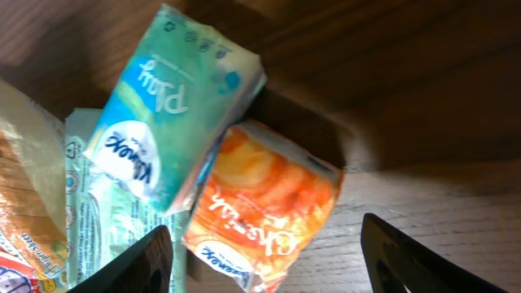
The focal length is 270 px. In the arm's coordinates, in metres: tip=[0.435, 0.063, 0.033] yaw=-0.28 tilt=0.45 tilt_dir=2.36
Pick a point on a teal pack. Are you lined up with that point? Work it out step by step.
Teal pack: at (111, 219)
Going straight down, the gripper lands at: (270, 225)
Offset right in the image ≈ -0.089 m
Offset up in the image ≈ -0.014 m (measured parallel to the ground, though from here the point appears above the landing spot)
Image right, in the arm's axes = (cos(yaw), sin(yaw)) = (cos(-0.28), sin(-0.28)) = (0.961, -0.276)
Image up, in the arm's axes = (-sin(yaw), cos(yaw)) = (0.276, 0.961)
Move = offset right × image right + offset up × image up = -0.089 × (0.961, -0.276) + (-0.014) × (0.276, 0.961) = (-0.089, 0.011) m
New position = tip + move = (0.435, 0.063) + (-0.089, 0.011) = (0.346, 0.074) m
Length of the move = √((-0.089)² + 0.011²) = 0.090 m
Lined up (within 0.02 m)? 0.090 ≥ 0.02, so no
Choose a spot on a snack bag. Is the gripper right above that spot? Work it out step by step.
Snack bag: at (270, 194)
Going straight down, the gripper lands at: (270, 225)
Offset right in the image ≈ -0.001 m
Offset up in the image ≈ 0.013 m
Image right, in the arm's axes = (cos(yaw), sin(yaw)) = (cos(-0.28), sin(-0.28)) = (0.961, -0.276)
Image up, in the arm's axes = (-sin(yaw), cos(yaw)) = (0.276, 0.961)
Move = offset right × image right + offset up × image up = -0.001 × (0.961, -0.276) + 0.013 × (0.276, 0.961) = (0.003, 0.013) m
New position = tip + move = (0.435, 0.063) + (0.003, 0.013) = (0.438, 0.076) m
Length of the move = √(0.003² + 0.013²) = 0.013 m
Lined up (within 0.02 m)? 0.013 < 0.02, so yes
